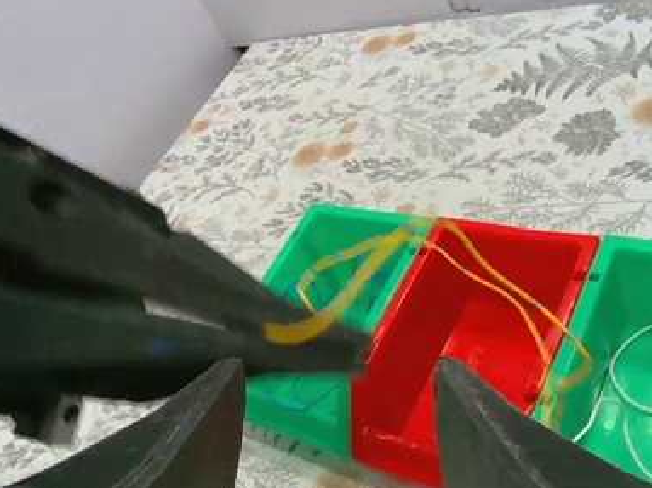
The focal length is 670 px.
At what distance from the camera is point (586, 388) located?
41.1 centimetres

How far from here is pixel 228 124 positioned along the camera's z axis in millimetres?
881

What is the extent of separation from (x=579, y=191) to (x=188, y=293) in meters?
0.474

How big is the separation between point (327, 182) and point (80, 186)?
559mm

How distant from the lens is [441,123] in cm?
69.7

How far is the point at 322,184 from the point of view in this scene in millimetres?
713

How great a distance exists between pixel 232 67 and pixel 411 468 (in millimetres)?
797

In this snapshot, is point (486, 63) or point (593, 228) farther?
point (486, 63)

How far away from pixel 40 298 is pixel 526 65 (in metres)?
0.657

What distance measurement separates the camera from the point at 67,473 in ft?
0.271

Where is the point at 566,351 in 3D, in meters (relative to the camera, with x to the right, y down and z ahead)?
(0.141, 0.063, 0.386)

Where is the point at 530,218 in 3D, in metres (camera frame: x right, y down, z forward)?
(0.172, -0.021, 0.560)

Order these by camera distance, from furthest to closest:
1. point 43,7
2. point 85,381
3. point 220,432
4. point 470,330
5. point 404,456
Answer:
1. point 43,7
2. point 470,330
3. point 404,456
4. point 85,381
5. point 220,432

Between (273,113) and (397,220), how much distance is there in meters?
0.389

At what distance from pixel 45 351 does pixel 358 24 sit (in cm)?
81.6

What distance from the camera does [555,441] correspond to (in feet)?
0.307

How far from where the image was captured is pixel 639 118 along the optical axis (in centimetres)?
58.6

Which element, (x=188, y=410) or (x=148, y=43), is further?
(x=148, y=43)

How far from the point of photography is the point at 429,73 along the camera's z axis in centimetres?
76.7

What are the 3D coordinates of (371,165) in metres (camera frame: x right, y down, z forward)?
(0.048, -0.080, 0.698)

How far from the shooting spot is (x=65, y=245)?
0.472ft

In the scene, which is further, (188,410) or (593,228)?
(593,228)

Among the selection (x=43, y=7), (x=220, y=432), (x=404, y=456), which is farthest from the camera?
(x=43, y=7)
